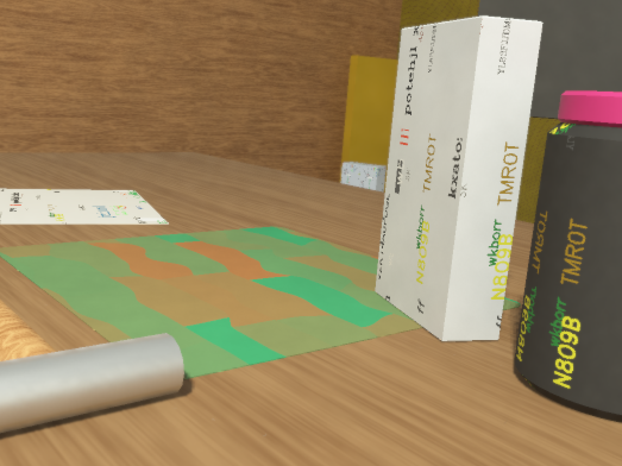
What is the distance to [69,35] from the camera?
264.7 centimetres

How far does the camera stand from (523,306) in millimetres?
358

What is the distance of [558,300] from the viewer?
0.329m

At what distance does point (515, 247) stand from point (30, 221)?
1.527 feet

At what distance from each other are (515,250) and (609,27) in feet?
0.704

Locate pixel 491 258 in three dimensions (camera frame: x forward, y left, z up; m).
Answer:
(0.403, -0.101, -0.014)

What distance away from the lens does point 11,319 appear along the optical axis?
0.307 metres

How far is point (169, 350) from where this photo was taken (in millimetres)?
294

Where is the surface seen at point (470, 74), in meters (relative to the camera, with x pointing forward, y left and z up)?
(0.380, -0.084, 0.085)

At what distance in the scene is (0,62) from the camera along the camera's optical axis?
250.1 cm

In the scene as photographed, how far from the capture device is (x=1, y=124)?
2.548 metres

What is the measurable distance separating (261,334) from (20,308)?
0.143 metres

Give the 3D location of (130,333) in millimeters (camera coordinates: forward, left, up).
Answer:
(372, 98, -55)

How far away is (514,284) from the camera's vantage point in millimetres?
553

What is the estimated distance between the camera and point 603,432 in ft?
1.026
